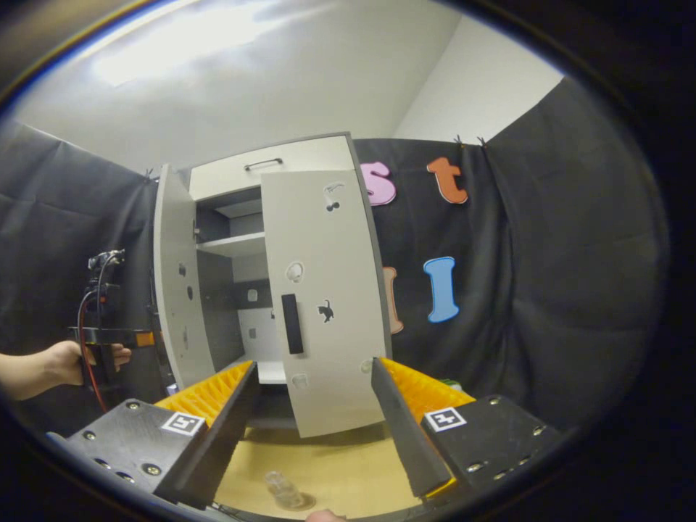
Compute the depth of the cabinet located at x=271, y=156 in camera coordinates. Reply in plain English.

Looks like 61.2 cm.

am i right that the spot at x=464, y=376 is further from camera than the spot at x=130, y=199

Yes.

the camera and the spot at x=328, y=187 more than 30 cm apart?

Yes.

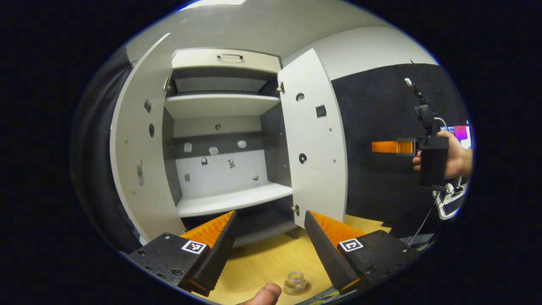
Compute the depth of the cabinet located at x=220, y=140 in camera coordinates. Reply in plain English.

Looks like 63.7 cm.

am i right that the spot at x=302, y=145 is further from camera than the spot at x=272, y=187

No.

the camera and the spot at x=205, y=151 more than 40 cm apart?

Yes.

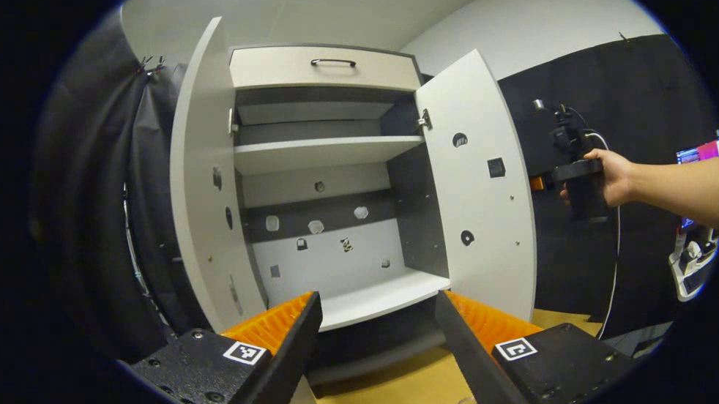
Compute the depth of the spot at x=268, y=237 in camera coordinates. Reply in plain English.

Looks like 62.8 cm.

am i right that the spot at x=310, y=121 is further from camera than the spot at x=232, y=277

Yes.

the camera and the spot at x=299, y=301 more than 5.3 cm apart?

Yes.

